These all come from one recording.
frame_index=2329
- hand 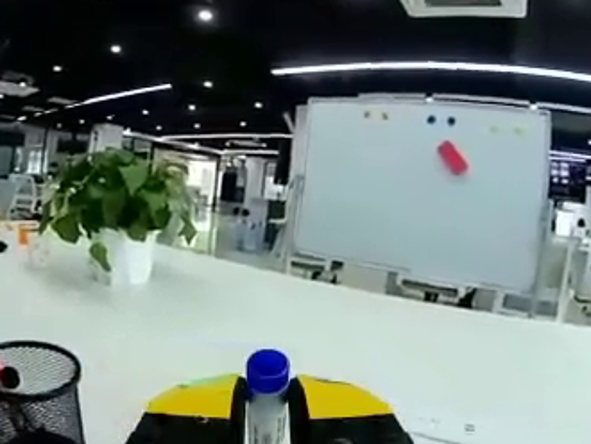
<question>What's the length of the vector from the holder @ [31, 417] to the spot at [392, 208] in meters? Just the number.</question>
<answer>1.226</answer>
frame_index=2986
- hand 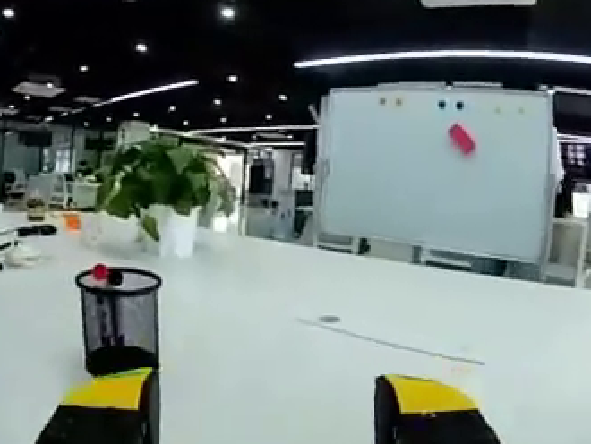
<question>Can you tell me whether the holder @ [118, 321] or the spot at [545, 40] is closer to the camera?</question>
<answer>holder @ [118, 321]</answer>
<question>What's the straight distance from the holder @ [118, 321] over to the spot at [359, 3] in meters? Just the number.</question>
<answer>3.487</answer>
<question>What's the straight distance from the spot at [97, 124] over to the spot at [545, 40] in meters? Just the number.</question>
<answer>5.817</answer>
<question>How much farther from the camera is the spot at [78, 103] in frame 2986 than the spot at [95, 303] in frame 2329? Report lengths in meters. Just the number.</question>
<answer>4.004</answer>
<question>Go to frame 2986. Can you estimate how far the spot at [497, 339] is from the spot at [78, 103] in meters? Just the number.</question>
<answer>5.710</answer>
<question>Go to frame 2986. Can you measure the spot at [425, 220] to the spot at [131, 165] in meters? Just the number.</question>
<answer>1.022</answer>
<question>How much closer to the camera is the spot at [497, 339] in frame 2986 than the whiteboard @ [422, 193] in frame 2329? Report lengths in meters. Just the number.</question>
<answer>0.725</answer>
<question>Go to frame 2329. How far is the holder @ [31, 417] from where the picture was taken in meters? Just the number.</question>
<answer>0.179</answer>
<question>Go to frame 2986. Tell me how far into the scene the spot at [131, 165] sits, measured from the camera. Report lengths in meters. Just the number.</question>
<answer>0.847</answer>
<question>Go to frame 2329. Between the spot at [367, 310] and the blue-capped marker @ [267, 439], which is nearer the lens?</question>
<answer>blue-capped marker @ [267, 439]</answer>
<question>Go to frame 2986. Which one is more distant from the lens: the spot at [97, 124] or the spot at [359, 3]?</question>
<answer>spot at [97, 124]</answer>
